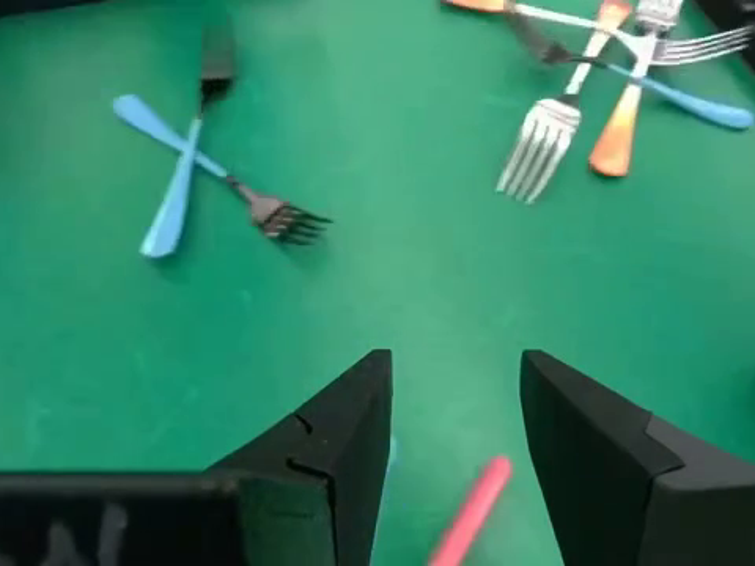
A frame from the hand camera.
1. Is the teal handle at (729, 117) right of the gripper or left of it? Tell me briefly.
right
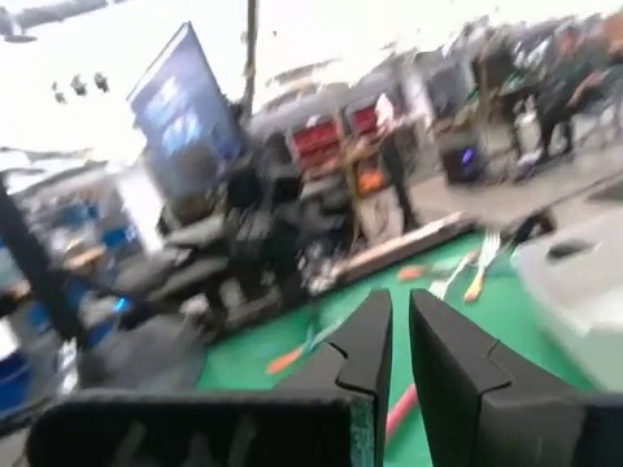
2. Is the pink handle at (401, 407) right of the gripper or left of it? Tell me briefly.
right
